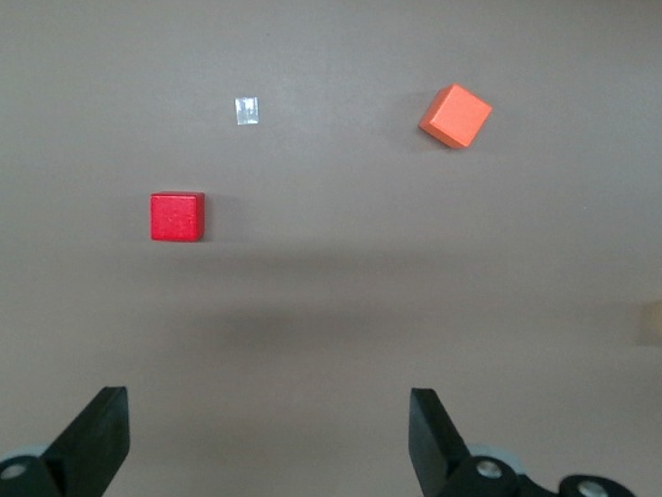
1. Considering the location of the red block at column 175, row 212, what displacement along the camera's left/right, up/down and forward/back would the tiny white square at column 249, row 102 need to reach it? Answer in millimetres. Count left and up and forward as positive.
+73, -124, -39
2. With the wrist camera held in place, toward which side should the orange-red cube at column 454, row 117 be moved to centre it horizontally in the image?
left
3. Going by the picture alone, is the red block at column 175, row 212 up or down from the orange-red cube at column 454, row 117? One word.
down
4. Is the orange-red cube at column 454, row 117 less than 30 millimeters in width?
No.
